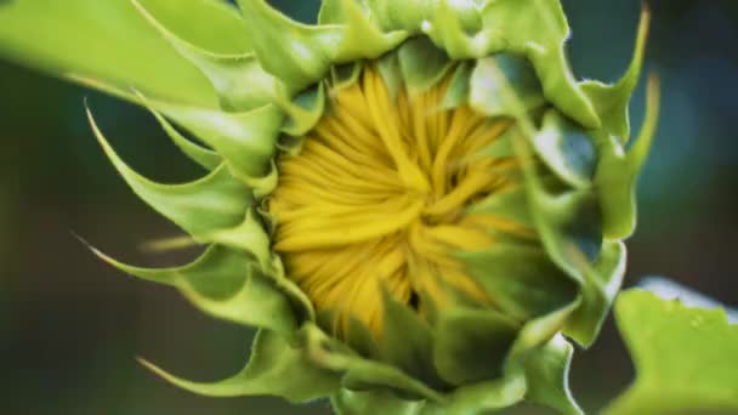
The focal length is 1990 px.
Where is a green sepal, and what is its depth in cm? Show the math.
Pixel: (223, 289)
Endpoints: (90, 248), (291, 311)
Apparent size = sqrt((291 - 90)**2 + (311 - 248)**2) = 211 px
True size ~ 3.7 cm
Depth = focal length * true size / apparent size = 1990 * 3.7 / 211 = 34.9 cm
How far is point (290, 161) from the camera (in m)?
0.356
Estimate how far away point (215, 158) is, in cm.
36.3
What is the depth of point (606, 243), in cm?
34.9
